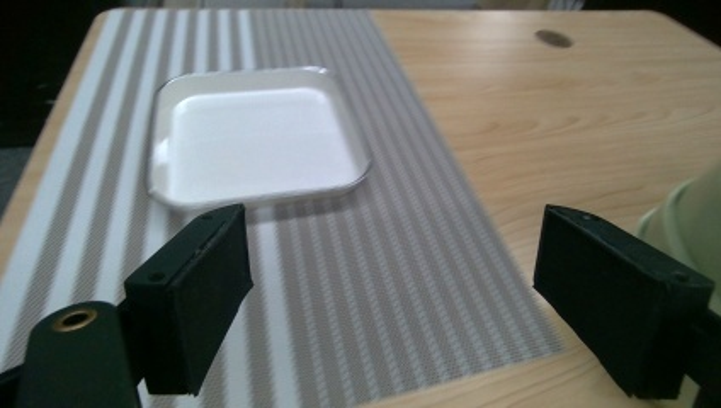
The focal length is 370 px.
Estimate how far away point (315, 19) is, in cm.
44.5
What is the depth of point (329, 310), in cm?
21.0
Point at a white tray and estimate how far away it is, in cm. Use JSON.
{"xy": [259, 145], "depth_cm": 29.1}
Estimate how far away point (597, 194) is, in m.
0.30
